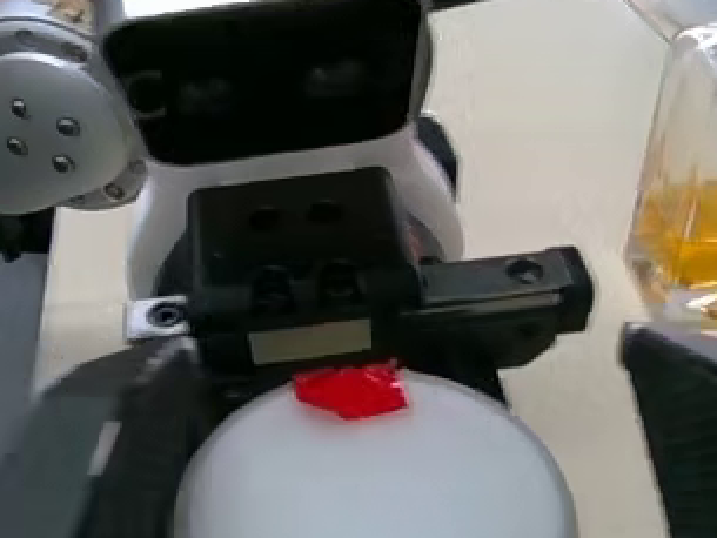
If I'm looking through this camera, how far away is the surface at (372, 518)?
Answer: Depth: 8 cm.
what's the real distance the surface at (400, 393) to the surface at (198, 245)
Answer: Straight line: 5 cm.
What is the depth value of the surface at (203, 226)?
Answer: Somewhere near 14 cm.
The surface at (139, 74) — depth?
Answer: Estimated at 11 cm.
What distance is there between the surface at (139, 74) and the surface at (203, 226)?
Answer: Roughly 3 cm in a straight line.
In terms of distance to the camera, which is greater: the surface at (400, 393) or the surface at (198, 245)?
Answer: That's the surface at (198, 245).
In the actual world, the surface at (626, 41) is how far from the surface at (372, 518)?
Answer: 58 cm or so.
